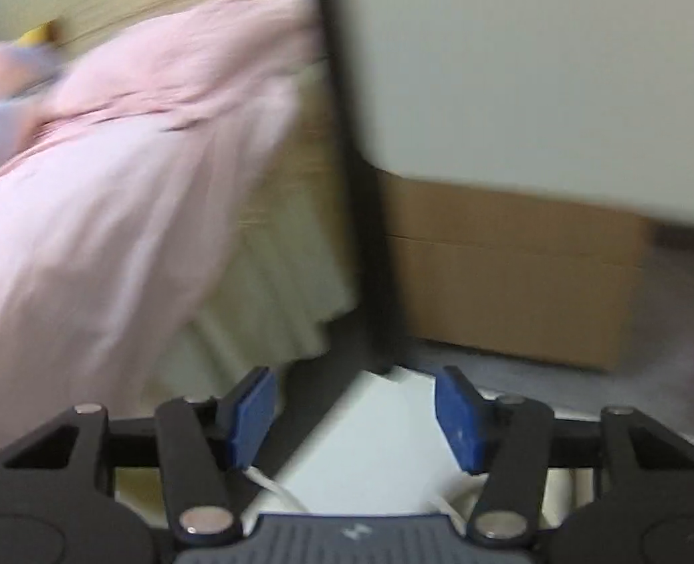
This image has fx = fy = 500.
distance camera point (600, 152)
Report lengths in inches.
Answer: 9 inches
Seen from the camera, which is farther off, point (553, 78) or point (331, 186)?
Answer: Point (331, 186)
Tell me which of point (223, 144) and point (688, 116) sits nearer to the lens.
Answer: Point (688, 116)
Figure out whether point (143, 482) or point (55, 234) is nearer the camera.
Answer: Point (55, 234)
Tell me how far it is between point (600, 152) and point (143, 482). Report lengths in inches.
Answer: 23 inches
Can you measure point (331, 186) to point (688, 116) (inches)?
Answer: 26 inches
